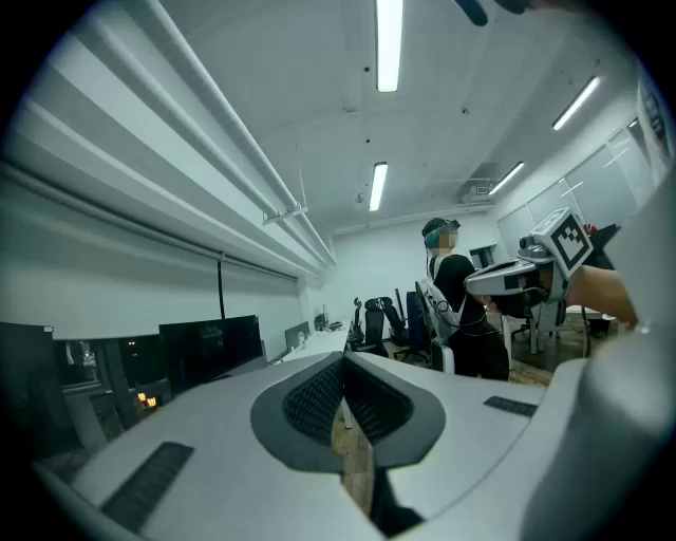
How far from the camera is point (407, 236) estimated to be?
12.602ft

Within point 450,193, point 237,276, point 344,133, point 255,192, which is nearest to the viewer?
point 255,192

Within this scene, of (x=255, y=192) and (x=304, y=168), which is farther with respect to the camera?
(x=304, y=168)

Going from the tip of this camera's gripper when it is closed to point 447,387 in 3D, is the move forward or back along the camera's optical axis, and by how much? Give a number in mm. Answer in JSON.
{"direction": "back", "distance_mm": 57}

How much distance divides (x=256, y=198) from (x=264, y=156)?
0.353 metres

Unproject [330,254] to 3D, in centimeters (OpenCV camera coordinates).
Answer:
(-19.2, -32.4, 279.1)

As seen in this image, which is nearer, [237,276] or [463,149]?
[237,276]

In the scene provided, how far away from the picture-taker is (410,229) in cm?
386.6

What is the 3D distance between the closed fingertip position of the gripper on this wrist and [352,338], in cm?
276.5

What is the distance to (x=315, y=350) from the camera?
1.586 meters

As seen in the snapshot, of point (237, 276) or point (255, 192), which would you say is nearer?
point (255, 192)

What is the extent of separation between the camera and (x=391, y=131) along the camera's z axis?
1918mm

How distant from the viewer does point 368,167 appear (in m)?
2.596

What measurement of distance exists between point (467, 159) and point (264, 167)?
4.046 meters

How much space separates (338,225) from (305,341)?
2.858 metres

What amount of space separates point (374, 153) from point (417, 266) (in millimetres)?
2653

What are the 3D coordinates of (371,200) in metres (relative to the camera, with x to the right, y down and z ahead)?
(0.559, -1.340, 2.782)

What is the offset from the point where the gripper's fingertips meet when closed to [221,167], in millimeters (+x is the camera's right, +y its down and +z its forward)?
(-692, -655, 580)

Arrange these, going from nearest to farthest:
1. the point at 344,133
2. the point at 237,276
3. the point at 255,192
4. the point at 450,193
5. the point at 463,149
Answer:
the point at 255,192, the point at 237,276, the point at 344,133, the point at 463,149, the point at 450,193

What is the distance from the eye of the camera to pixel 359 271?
3.804m

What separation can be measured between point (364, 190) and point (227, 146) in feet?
8.664

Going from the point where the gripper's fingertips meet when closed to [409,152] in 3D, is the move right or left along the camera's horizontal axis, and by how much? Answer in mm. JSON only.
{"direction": "right", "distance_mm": 1218}

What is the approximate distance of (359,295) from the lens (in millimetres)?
3692

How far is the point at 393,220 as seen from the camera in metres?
3.702

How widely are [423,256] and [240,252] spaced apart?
3.803 metres

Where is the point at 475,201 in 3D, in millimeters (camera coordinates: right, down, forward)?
(3827, -2029, 3528)

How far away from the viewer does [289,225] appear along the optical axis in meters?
1.608
